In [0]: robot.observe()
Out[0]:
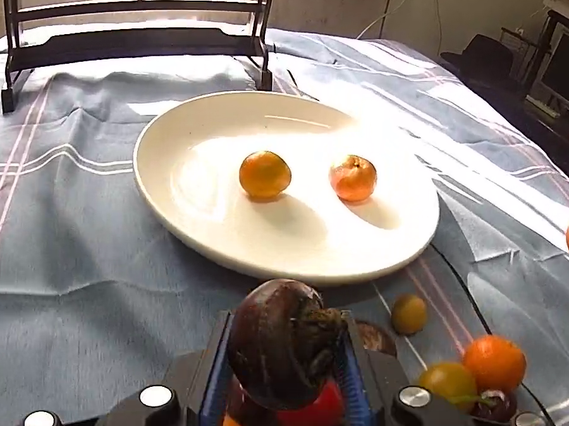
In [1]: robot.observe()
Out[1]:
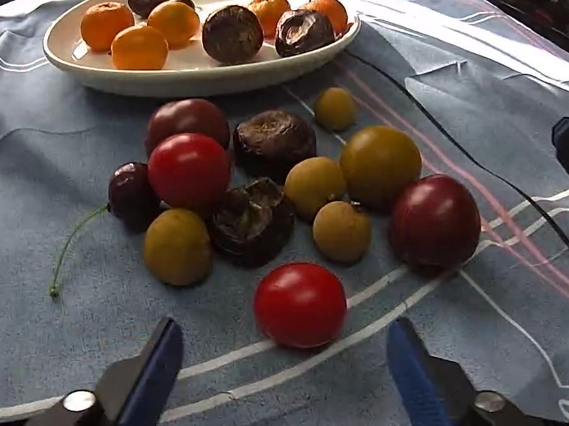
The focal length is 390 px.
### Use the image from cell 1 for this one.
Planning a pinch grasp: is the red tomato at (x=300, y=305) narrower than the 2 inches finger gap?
yes

